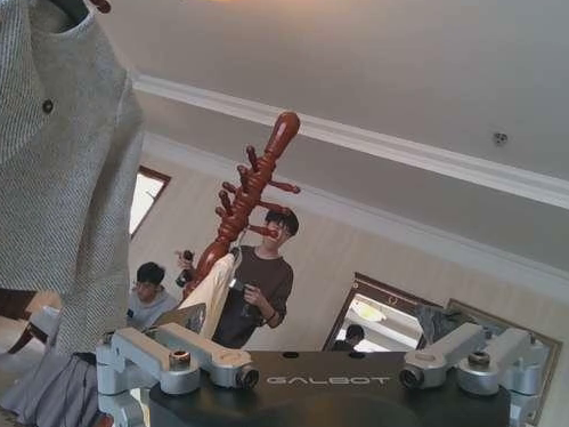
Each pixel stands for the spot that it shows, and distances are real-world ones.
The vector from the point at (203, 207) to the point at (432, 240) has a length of two hundred twenty-nine centimetres.
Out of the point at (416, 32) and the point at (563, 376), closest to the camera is the point at (416, 32).
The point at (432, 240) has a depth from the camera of three hundred seventy-six centimetres.
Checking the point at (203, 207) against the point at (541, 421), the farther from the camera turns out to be the point at (203, 207).
